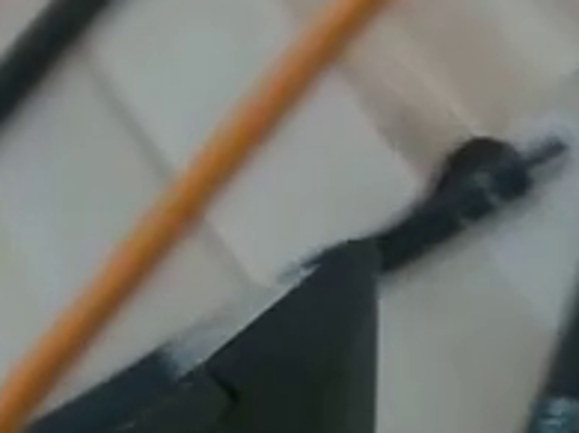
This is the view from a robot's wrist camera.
Question: Camera-to-pixel (527, 301) range? [cm] A rough figure will do. Just the number.
Answer: 19

Question: Camera-to-pixel (381, 120) range? [cm] A rough figure will do. Just the number.
Answer: 21

Question: Camera-to-pixel (384, 22) range? [cm] A rough figure will do. Just the number.
Answer: 21

